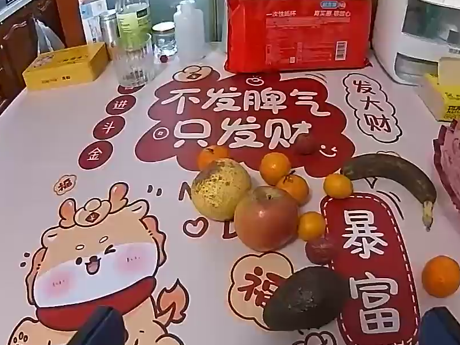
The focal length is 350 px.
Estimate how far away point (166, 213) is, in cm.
41.5
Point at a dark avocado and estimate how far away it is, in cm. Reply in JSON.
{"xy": [307, 299], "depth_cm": 30.4}
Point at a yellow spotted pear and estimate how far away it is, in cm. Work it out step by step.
Position in the image: (222, 189)
Opposite edges: (203, 215), (236, 162)
Apparent size = sqrt((236 - 203)**2 + (215 - 162)**2) = 62 px
Real size ~ 6.9 cm
Depth = focal length * real size / apparent size = 350 * 6.9 / 62 = 39.0 cm
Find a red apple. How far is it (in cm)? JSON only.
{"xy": [266, 219], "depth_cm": 35.3}
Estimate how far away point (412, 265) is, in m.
0.38
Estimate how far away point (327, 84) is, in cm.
62.4
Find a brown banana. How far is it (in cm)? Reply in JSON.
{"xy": [396, 177], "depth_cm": 45.6}
